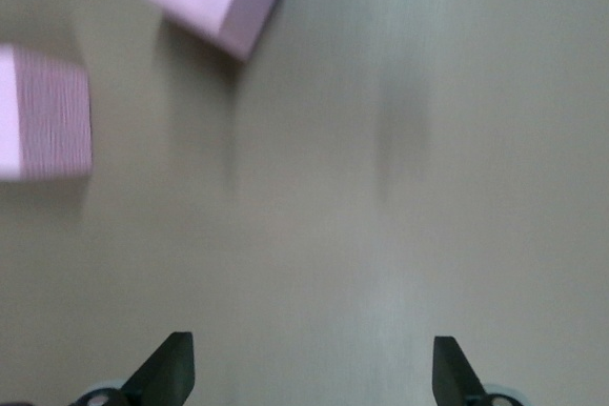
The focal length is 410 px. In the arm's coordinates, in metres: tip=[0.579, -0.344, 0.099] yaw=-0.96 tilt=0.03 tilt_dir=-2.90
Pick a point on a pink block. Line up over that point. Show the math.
Pink block: at (45, 122)
Spot straight below the gripper: (326, 278)
Offset right in the image ≈ -0.149 m
Offset up in the image ≈ 0.102 m
Image right, in the arm's axes = (cos(yaw), sin(yaw)) = (cos(-0.96), sin(-0.96)) = (0.574, -0.819)
Image up, in the arm's axes = (-sin(yaw), cos(yaw)) = (0.819, 0.574)
Move = offset right * image right + offset up * image up = -0.149 * (0.574, -0.819) + 0.102 * (0.819, 0.574) = (-0.002, 0.181) m
Goal = tip + move = (0.579, -0.344) + (-0.002, 0.181) = (0.577, -0.163) m
Length of the move = sqrt((-0.002)^2 + 0.181^2) = 0.181 m
Lined up to begin with (within 0.02 m)? 0.181 >= 0.02, so no
